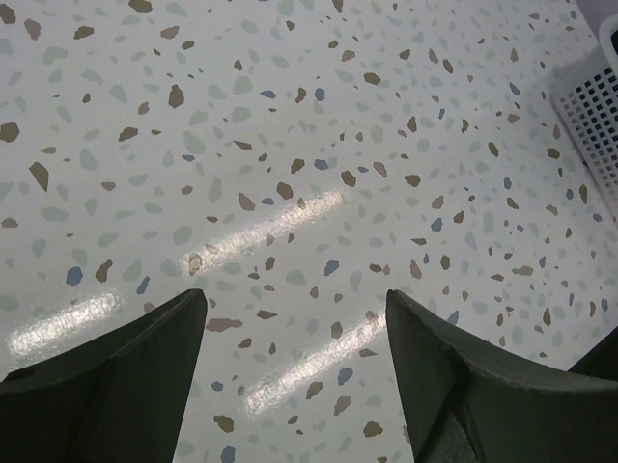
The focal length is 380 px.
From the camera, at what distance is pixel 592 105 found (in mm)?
461

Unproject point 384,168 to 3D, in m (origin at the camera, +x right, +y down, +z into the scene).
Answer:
(0.076, -0.073, 0.413)

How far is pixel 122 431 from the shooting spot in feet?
0.272

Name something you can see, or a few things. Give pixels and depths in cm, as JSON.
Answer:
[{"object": "white basket", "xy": [591, 124], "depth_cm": 47.3}]

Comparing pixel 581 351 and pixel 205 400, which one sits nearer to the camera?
pixel 205 400

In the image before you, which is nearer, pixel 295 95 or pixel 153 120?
pixel 153 120

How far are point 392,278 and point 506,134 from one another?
9.99 inches

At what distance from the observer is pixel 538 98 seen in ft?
1.663

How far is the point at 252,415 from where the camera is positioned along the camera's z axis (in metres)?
0.324

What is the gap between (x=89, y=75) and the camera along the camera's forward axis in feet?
1.121

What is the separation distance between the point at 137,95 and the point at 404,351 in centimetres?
34.6

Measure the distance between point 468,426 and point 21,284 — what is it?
344 millimetres

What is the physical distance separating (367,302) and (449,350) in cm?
29.4

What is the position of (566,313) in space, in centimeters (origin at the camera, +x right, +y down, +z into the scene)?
(30.1, 9.4, 44.6)

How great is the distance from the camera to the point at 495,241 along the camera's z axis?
43.7 cm

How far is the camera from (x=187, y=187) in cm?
34.7

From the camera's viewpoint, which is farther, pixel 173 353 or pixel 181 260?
pixel 181 260

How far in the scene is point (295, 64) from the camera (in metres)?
0.408
